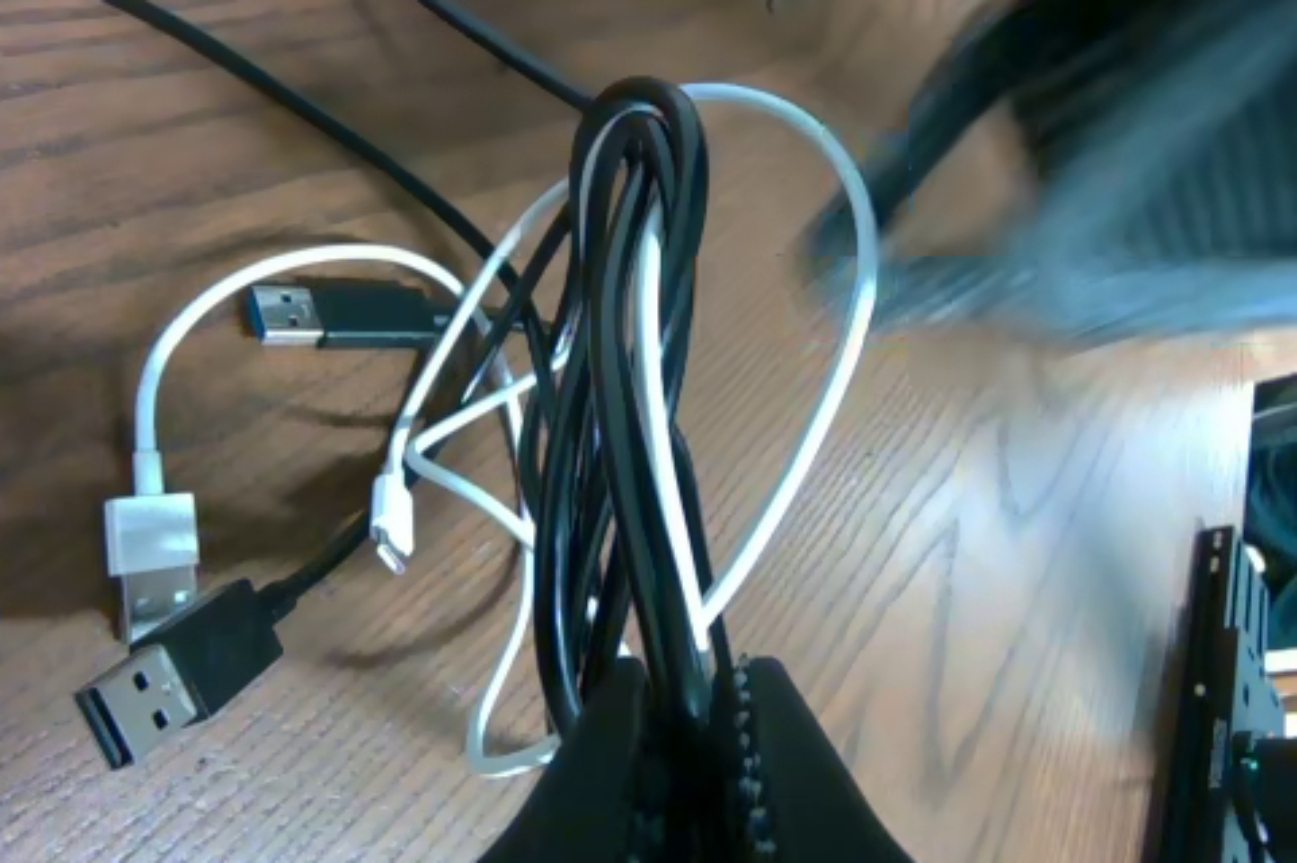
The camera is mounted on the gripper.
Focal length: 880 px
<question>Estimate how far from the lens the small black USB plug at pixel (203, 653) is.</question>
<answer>About 153 mm from the camera.</answer>
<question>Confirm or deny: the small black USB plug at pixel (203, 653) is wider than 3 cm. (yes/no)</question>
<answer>No.</answer>
